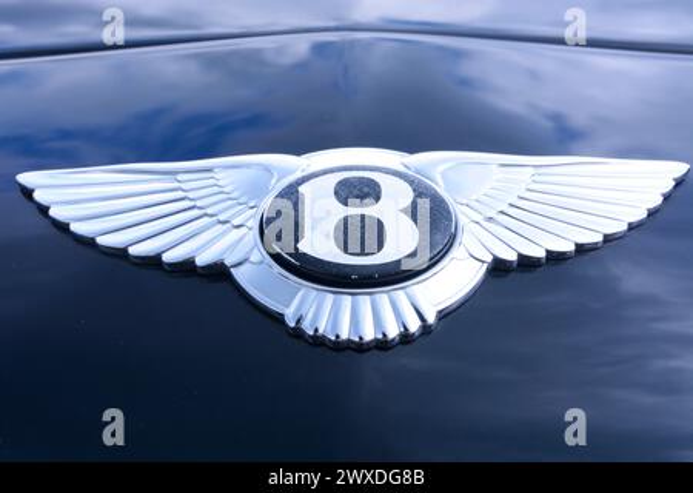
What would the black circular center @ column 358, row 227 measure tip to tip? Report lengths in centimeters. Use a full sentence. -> A ruler laid along the black circular center @ column 358, row 227 would read about 6 centimeters.
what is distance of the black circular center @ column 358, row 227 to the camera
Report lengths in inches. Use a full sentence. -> Looking through the camera, the black circular center @ column 358, row 227 is about 28 inches away.
